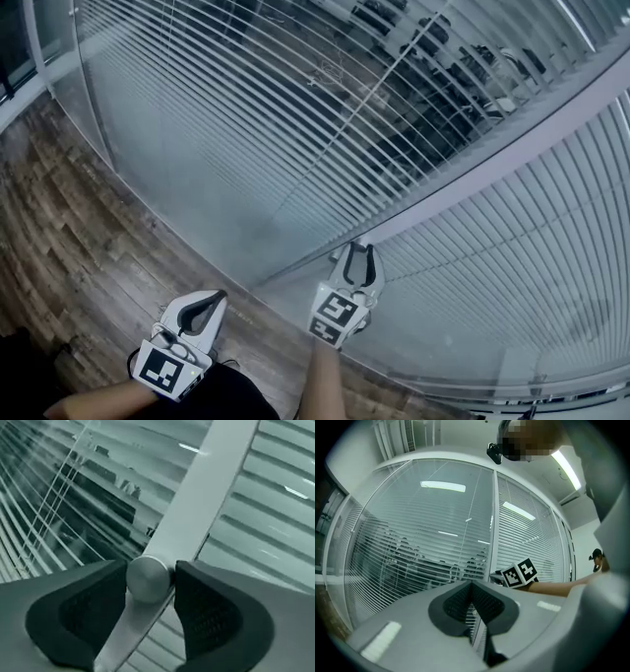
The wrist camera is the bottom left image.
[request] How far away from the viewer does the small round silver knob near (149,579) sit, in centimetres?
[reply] 12.1 centimetres
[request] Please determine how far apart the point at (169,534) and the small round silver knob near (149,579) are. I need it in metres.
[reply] 0.034 metres
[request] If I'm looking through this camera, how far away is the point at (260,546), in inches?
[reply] 4.6 inches
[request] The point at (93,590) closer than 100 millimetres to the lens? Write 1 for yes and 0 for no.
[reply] 1
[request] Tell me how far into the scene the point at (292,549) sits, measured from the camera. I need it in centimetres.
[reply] 10.9 centimetres
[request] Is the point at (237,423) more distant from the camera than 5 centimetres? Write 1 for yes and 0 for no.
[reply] 1
